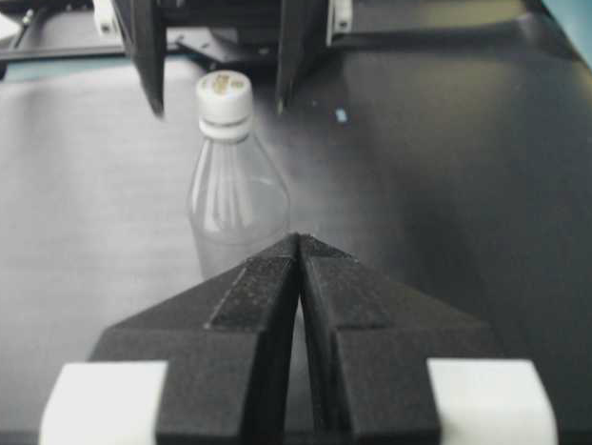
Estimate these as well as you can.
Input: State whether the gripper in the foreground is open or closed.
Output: closed
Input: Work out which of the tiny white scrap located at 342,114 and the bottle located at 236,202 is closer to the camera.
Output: bottle
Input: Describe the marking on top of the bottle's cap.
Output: small yellowish-brown print
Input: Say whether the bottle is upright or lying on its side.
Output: upright
